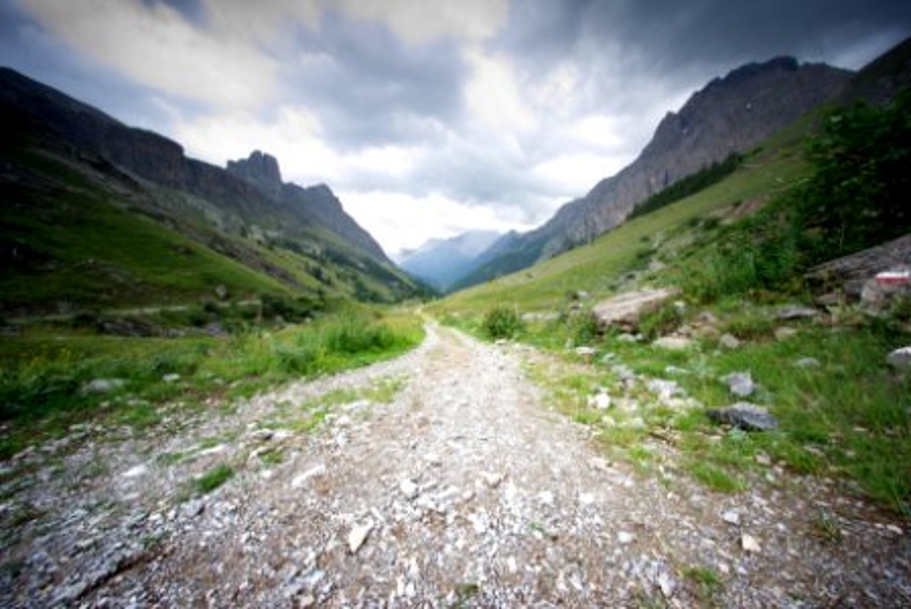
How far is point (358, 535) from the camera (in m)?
3.572
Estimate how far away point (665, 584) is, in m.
2.945
